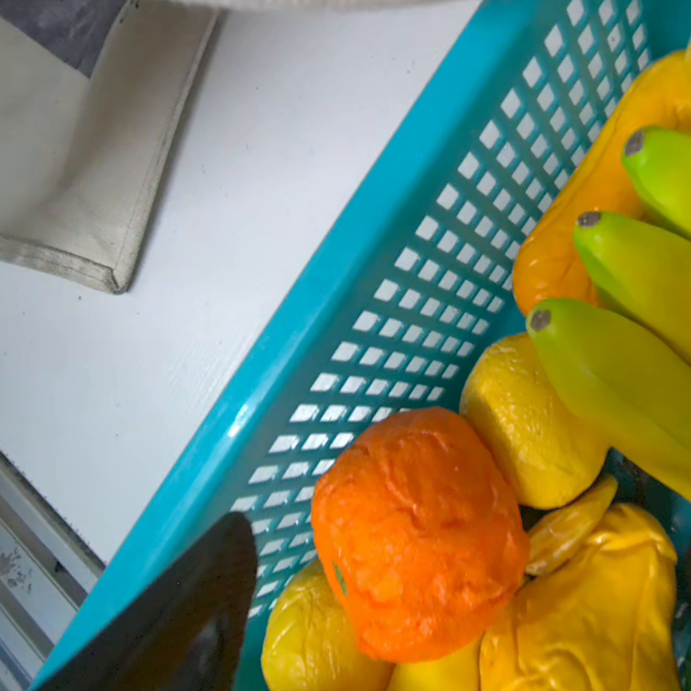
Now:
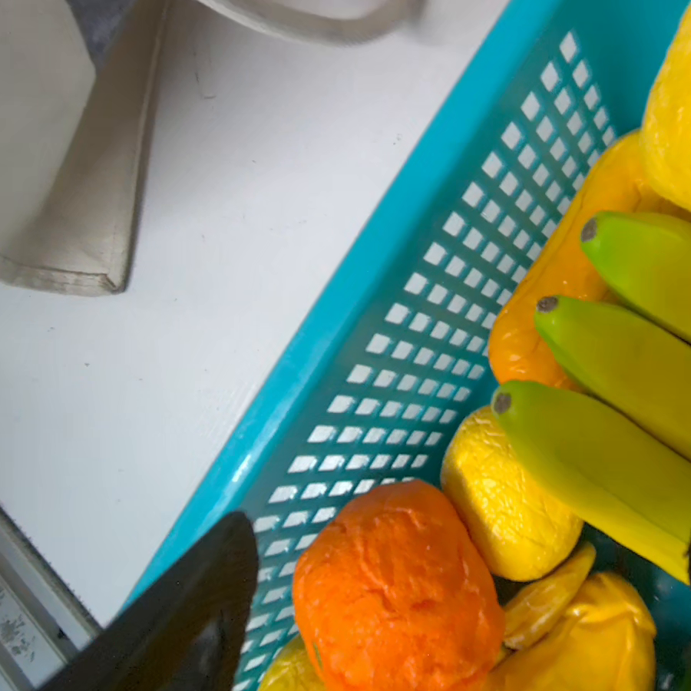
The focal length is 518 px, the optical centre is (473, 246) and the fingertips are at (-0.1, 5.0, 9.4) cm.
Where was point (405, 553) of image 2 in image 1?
[433, 473]
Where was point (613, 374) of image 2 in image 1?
[652, 293]
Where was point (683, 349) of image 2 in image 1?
out of view
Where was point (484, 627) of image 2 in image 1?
[511, 549]
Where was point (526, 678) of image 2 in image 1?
[549, 602]
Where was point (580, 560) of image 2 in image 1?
[603, 490]
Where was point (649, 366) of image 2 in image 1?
[689, 286]
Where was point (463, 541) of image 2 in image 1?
[489, 466]
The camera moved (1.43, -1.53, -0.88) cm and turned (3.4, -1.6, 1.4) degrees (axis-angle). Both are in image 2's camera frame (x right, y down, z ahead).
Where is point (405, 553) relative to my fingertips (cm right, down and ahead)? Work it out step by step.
Same point in image 1: (433, 473)
Lens distortion: small
With the camera's turn undone = (433, 473) rotated by (-3.4, 1.6, -1.4) degrees = (453, 511)
Shift in x = 453 - 405 = 48 px
Pixels from centre = 453 - 473 = -20 px
Depth = (focal length * move right - pixels from centre * move ahead) / shift = (518 * 1.43 - (-20) * (-0.88)) / 48 = (740.74 - 17.6) / 48 = 723.14 / 48 = 15.1 cm
Right of the camera: about -2.0 cm
Down from the camera: about 8.4 cm
From the fingertips = (right, down, depth) - fingertips = (-2.0, 8.4, 15.1) - (-0.1, 5.0, 9.4) = (-1.9, 3.4, 5.7) cm
Between the fingers? no
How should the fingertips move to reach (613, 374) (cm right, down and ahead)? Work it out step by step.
Same point in image 1: (652, 293)
Lens distortion: small
With the camera's turn undone = (652, 293) rotated by (-3.4, 1.6, -1.4) degrees = (671, 320)
Shift in x = 671 - 613 = 58 px
Pixels from centre = 671 - 473 = 198 px
Depth = (focal length * move right - pixels from centre * move ahead) / shift = (518 * 1.43 - 198 * (-0.88)) / 58 = (740.74 - (-174.24)) / 58 = 914.98 / 58 = 15.8 cm
Right of the camera: about 4.2 cm
Down from the camera: about 3.6 cm
From the fingertips = (right, down, depth) - fingertips = (4.2, 3.6, 15.8) - (-0.1, 5.0, 9.4) = (4.3, -1.4, 6.4) cm
Between the fingers? no
